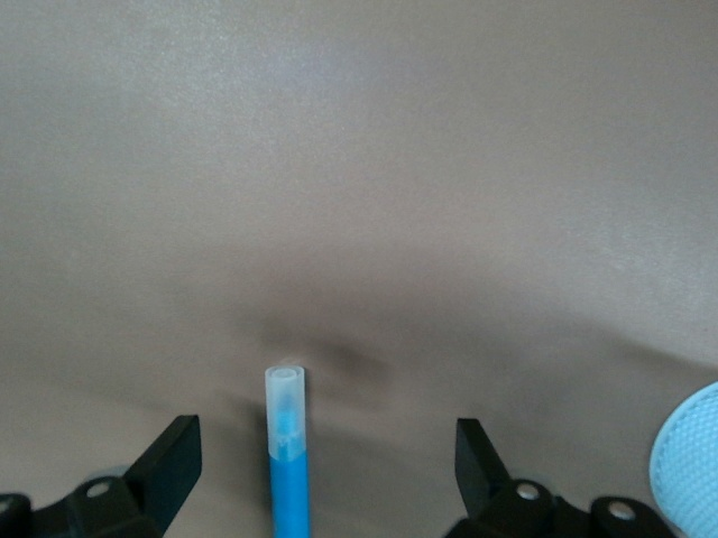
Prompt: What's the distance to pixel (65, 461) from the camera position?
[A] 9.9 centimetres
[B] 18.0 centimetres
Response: [B]

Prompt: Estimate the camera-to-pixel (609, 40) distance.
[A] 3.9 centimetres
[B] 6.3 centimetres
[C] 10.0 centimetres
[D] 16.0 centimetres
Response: [D]

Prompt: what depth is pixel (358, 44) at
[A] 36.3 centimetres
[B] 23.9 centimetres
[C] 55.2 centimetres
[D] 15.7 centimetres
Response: [D]

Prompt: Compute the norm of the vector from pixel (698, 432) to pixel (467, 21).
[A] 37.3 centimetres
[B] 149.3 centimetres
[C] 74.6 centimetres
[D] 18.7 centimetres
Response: [D]

